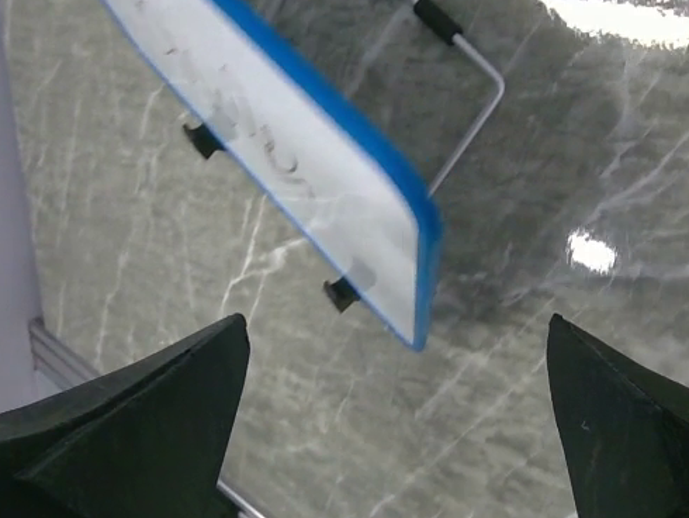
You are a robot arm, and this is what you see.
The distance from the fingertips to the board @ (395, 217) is 1.2 inches.
